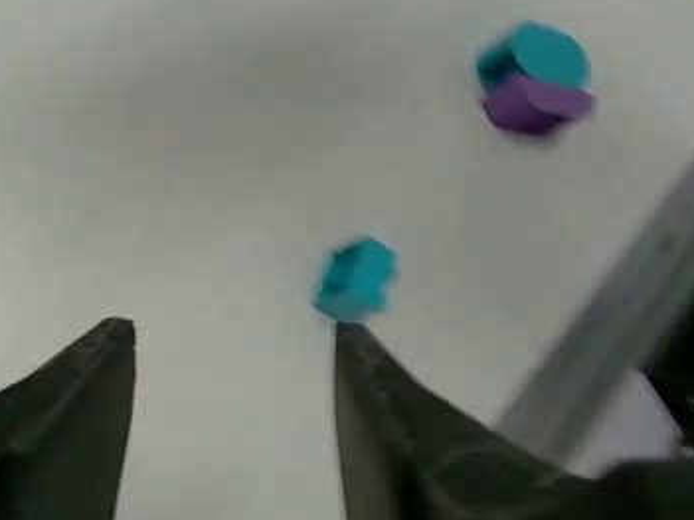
| the single teal brick at pixel (354, 277) sideways correction (inches; positive means right) | 1.9 |
| the single teal brick at pixel (354, 277) approach depth from the gripper tips (inches) | 5.2 |
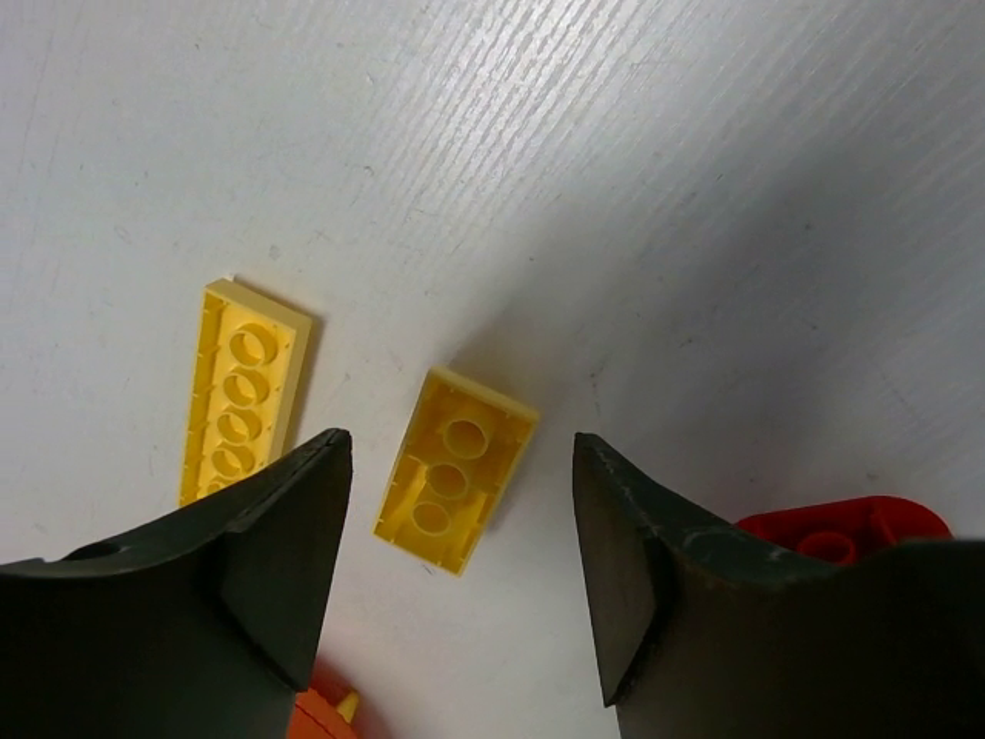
| the longer flat yellow lego at pixel (243, 393) sideways correction (inches; use signs: + is right) | -2.9 |
| the longer flat yellow lego at pixel (243, 393) approach depth from the gripper tips (inches) | 1.5 |
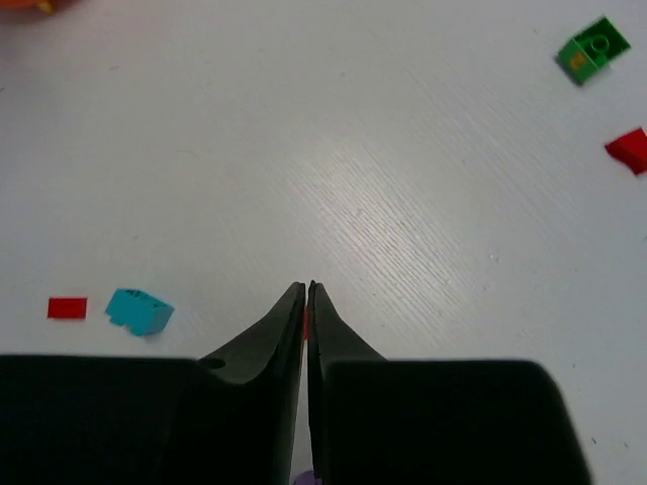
| the teal plastic brick at pixel (137, 310) sideways correction (inches; use signs: + is right) | -4.7 |
| the green plastic brick at pixel (593, 49) approach depth from the gripper tips (inches) | 8.6 |
